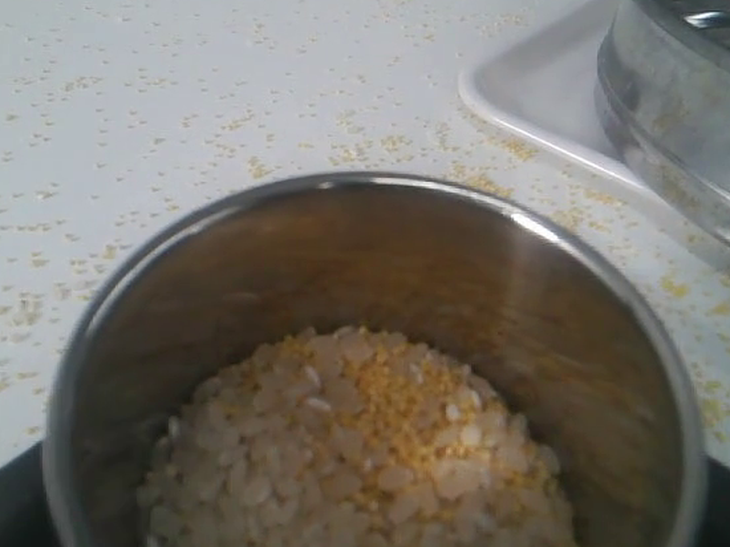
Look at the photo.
Prompt: Tell which is farther away: the point at (308,389) or the point at (187,25).
Response: the point at (187,25)

Prompt: How far from the camera would you say the point at (337,88) is (cm)?
Response: 26.0 centimeters

Prompt: Does the point at (647,156) lie farther from the camera than the point at (151,76)? Return a boolean.
Response: false

Prompt: farther from camera: the point at (128,205) than the point at (363,40)? Return a boolean.
Response: false

Prompt: Estimate the distance that separates the point at (308,389) and the point at (128,205). Report lengths in cm.
Response: 12.2 centimeters

Prompt: distance the point at (363,40) and the point at (187,25)
Report lengths in cm.
Response: 7.9 centimeters

